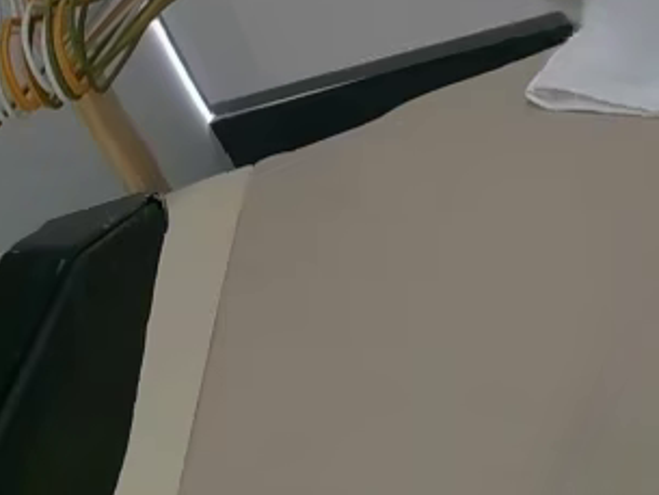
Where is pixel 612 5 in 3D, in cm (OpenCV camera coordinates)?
(20.3, -17.3, 58.5)

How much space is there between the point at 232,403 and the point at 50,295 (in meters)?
0.375

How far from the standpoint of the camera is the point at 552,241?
17.18 inches

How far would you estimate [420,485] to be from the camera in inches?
13.54

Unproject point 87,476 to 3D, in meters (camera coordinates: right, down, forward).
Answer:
(-0.022, 0.021, 0.079)

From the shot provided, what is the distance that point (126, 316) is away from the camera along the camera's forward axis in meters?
0.089

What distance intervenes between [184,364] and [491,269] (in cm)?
18.1

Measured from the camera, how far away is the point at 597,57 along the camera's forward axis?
57.2 centimetres

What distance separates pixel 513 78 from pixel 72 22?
31.3 centimetres

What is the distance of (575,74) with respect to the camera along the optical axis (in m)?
0.571

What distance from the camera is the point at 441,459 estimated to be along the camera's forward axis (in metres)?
0.350

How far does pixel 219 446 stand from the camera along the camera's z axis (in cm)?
41.6

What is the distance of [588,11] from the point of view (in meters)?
0.598

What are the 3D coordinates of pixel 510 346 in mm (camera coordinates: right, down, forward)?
(82, 45, 385)

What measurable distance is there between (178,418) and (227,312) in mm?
85

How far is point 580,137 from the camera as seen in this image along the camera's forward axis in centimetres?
50.9
